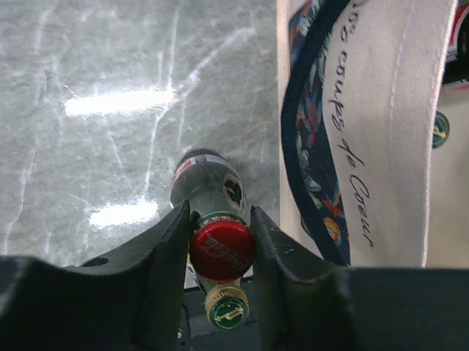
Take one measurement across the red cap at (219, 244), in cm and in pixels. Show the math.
Actual size ≈ 2.6 cm
Opposite edges: (212, 222), (232, 280)
Apparent size = sqrt((232 - 212)^2 + (280 - 222)^2) = 61 px
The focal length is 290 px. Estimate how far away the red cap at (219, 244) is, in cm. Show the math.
Distance = focal length * actual size / apparent size = 290 * 2.6 / 61 = 12.4 cm
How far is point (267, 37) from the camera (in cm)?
34.2
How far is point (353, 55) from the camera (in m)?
0.163
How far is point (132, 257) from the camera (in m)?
0.079
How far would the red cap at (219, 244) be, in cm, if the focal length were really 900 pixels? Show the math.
Distance = focal length * actual size / apparent size = 900 * 2.6 / 61 = 38.4 cm
